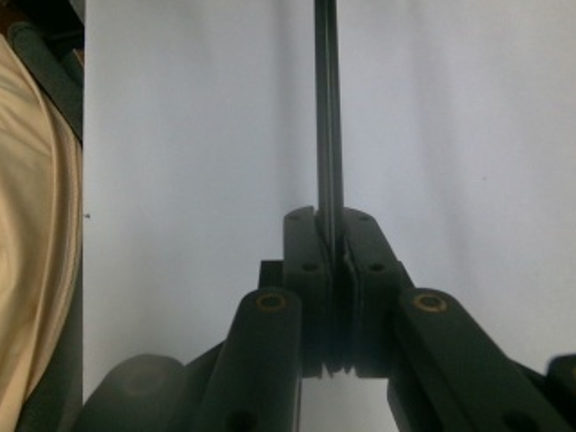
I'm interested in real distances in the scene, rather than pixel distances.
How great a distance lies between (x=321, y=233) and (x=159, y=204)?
0.315 feet

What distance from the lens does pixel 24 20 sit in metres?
0.378

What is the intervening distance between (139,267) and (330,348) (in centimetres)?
10.7

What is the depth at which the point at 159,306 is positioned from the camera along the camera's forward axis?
6.25 inches

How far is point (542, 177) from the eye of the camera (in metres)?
0.149

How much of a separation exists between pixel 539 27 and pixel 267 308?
0.565 feet

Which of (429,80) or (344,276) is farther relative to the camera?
(429,80)

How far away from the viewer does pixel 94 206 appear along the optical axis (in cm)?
17.2

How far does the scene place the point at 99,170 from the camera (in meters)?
0.176

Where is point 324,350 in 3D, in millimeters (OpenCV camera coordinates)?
(7, 27, 79)

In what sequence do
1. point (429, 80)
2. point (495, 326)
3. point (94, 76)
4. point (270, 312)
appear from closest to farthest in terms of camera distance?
point (270, 312), point (495, 326), point (429, 80), point (94, 76)

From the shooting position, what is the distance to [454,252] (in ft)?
0.484

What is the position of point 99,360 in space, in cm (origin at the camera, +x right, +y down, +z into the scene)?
(-7.6, 5.9, 15.8)

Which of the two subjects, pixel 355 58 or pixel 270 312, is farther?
pixel 355 58

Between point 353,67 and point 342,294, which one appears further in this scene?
point 353,67

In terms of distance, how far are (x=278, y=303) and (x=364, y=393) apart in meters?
0.089

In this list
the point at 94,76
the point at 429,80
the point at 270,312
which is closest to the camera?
the point at 270,312

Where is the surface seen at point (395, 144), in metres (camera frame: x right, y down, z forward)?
(0.044, -0.029, 0.160)

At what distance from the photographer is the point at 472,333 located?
6.1 centimetres

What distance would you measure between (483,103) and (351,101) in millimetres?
53

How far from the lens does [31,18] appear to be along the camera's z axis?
0.380 meters

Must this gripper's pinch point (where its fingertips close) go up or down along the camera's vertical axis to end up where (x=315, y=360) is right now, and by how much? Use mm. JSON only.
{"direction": "down", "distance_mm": 22}

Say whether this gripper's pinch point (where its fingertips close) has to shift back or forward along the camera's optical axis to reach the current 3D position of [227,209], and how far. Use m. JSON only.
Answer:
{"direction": "forward", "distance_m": 0.051}

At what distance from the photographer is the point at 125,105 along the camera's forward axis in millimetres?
181

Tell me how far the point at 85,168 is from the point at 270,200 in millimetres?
87

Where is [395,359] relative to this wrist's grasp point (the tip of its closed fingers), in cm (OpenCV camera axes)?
(1.1, 2.1, -3.7)

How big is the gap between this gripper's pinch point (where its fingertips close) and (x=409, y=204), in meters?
0.057
